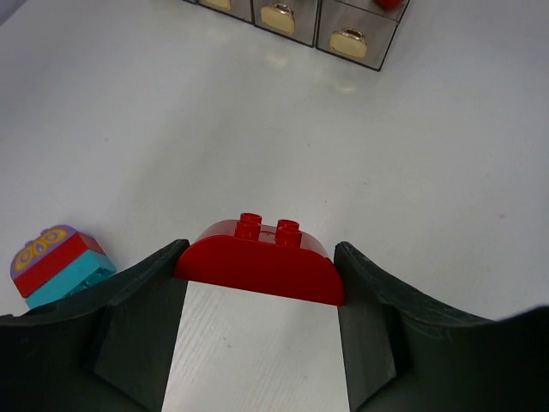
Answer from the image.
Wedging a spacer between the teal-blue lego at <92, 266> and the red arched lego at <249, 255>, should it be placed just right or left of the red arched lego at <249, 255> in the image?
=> Left
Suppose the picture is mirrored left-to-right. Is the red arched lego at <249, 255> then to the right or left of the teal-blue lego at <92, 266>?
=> Left
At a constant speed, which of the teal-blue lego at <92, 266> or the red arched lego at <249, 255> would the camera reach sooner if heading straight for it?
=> The red arched lego
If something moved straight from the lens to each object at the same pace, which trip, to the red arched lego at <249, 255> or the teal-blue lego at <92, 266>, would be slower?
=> The teal-blue lego
